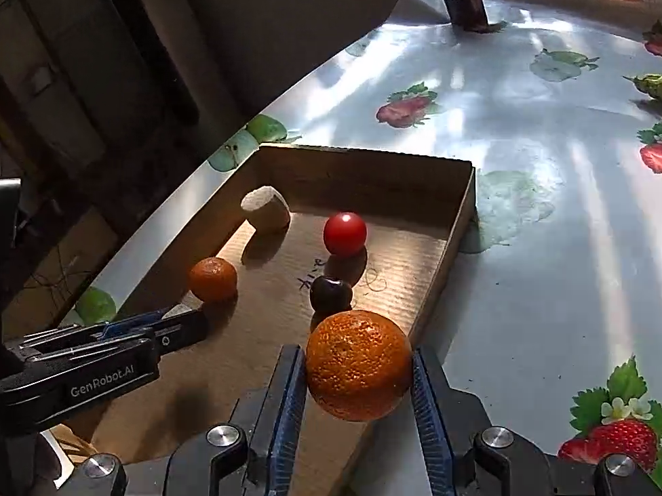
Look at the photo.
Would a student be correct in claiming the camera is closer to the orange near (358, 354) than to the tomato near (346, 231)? Yes.
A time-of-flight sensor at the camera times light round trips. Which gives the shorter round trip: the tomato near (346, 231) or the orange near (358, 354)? The orange.
